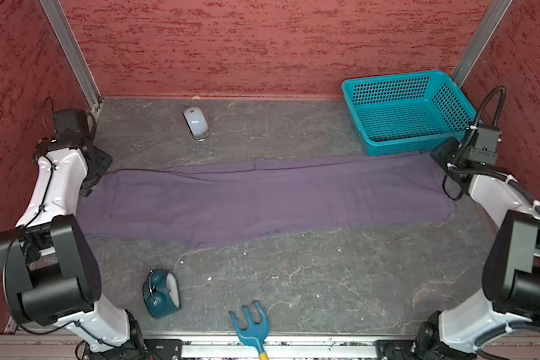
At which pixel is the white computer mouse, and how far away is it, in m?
(194, 116), 1.080 m
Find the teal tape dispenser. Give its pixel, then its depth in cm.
(162, 296), 76.4 cm
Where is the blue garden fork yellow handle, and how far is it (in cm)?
(256, 334), 76.6 cm
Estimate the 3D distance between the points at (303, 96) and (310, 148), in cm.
23.5
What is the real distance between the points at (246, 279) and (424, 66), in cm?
85.3
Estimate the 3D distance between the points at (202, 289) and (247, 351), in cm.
16.2
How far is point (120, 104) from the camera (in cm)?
123.2
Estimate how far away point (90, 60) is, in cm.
115.7
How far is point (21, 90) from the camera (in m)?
0.884
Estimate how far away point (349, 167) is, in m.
1.072
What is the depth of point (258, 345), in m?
0.757
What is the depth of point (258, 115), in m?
1.206
